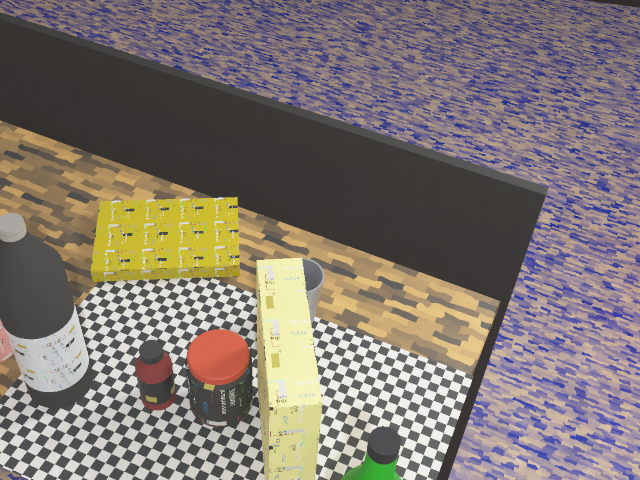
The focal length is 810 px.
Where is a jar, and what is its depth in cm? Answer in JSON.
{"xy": [219, 378], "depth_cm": 99.8}
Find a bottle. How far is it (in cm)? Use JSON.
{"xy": [155, 376], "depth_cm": 103.8}
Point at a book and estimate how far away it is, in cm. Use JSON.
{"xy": [166, 239], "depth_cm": 127.9}
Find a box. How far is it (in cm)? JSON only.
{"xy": [286, 372], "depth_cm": 82.3}
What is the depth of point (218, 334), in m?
1.044
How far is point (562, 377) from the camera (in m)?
2.313
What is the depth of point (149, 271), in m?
1.238
